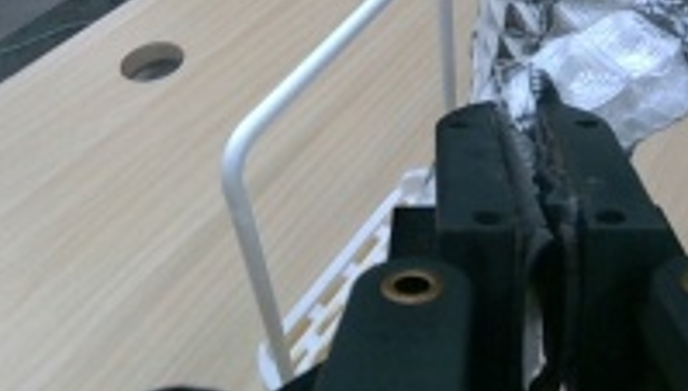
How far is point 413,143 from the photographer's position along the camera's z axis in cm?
51.3

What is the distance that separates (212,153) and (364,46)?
0.492 feet

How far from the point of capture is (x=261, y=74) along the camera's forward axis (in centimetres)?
58.3

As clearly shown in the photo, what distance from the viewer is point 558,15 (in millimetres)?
113

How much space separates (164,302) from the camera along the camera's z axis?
1.491 feet

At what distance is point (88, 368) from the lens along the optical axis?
1.417ft

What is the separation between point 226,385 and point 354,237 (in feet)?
0.344

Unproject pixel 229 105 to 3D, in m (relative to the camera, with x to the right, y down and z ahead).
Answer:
(-0.081, -0.067, 0.563)

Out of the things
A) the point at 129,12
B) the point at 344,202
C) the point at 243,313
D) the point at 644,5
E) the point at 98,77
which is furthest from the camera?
the point at 129,12

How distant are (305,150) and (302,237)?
75 mm

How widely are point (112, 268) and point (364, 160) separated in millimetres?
166

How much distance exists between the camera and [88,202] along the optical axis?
0.515 meters

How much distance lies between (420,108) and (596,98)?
0.439 meters

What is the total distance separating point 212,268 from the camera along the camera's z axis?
1.529 feet

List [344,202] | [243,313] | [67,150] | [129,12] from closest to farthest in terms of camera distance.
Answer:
[243,313]
[344,202]
[67,150]
[129,12]

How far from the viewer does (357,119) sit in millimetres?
535

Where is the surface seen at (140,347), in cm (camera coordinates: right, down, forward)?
(-10.7, 8.0, 43.6)

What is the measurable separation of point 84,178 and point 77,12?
1402 mm

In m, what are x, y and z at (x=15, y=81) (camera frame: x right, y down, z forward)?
(-0.248, -0.090, 0.610)

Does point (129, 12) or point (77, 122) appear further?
point (129, 12)

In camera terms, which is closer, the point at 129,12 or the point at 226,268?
the point at 226,268

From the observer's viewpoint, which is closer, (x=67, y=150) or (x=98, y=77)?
(x=67, y=150)

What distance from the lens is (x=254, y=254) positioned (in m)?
0.288
